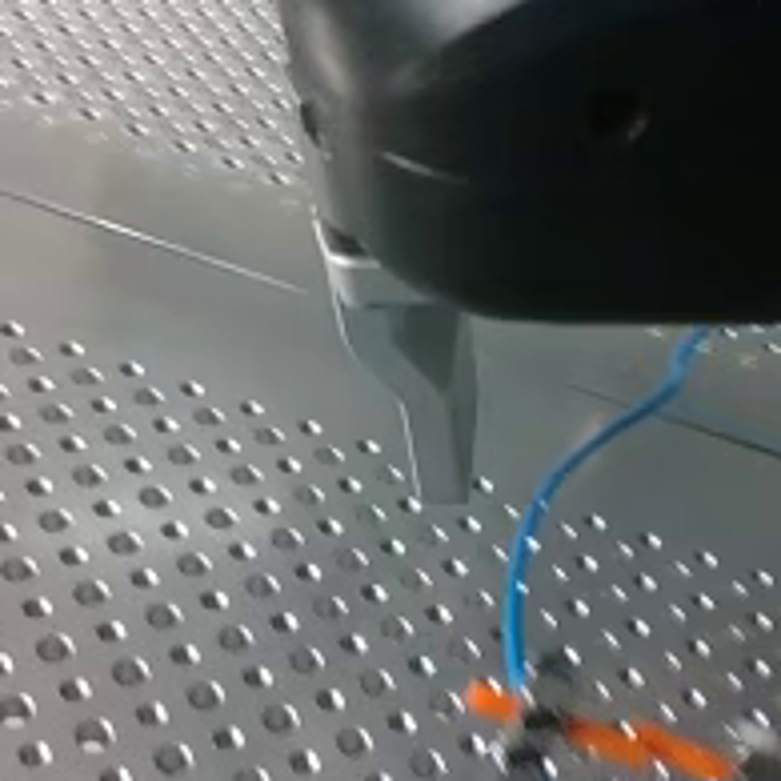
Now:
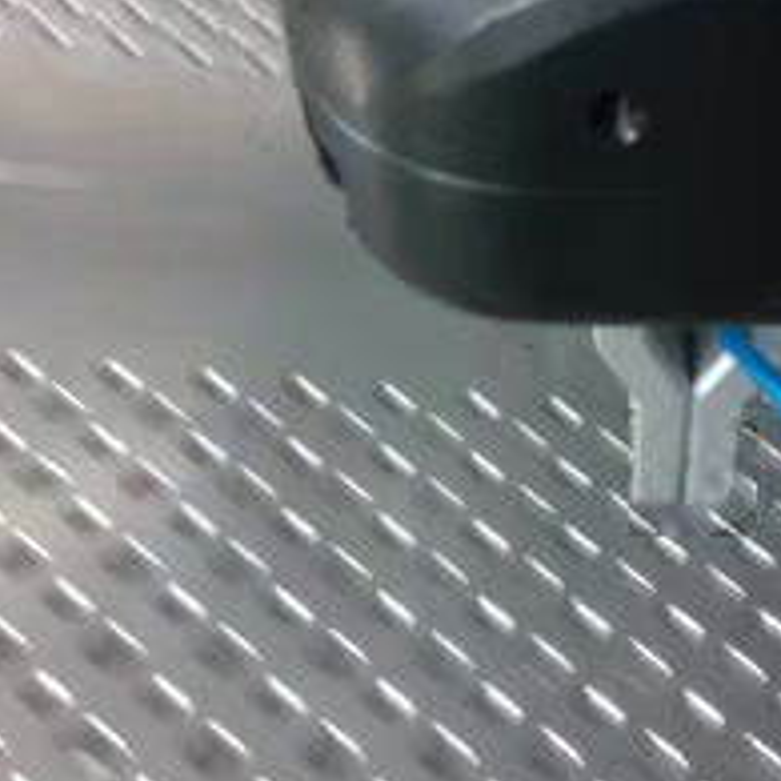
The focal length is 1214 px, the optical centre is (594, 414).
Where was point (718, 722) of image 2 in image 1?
[365, 659]
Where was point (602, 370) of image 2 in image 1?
[414, 429]
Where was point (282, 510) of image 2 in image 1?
[140, 454]
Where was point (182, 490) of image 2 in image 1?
[81, 425]
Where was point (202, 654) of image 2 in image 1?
[44, 520]
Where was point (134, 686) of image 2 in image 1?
out of view
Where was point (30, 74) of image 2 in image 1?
[112, 148]
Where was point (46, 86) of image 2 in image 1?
[119, 158]
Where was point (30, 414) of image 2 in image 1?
[7, 355]
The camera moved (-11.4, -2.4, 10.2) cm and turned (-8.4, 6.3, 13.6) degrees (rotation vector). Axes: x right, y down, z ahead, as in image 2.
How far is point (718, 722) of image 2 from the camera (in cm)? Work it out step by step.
Match in image 1: (365, 659)
Lens distortion: small
Without the rotation = (365, 659) rotated by (8.4, -6.3, -13.6) degrees = (275, 546)
Shift in x = 275 - 718 = -443 px
Pixels from centre = 275 - 594 = -319 px
Depth = (focal length * move right - pixels from centre * move ahead) / shift = (1214 * (-11.4) - (-319) * 10.2) / (-443) = (-13839.6 - (-3253.8)) / (-443) = -10585.8 / (-443) = 23.9 cm
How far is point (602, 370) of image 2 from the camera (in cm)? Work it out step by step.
Match in image 1: (414, 429)
Lens distortion: small
Without the rotation = (414, 429) rotated by (8.4, -6.3, -13.6) degrees = (262, 309)
Shift in x = 262 - 602 = -340 px
Pixels from centre = 262 - 594 = -332 px
Depth = (focal length * move right - pixels from centre * move ahead) / shift = (1214 * (-11.4) - (-332) * 10.2) / (-340) = (-13839.6 - (-3386.4)) / (-340) = -10453.2 / (-340) = 30.7 cm
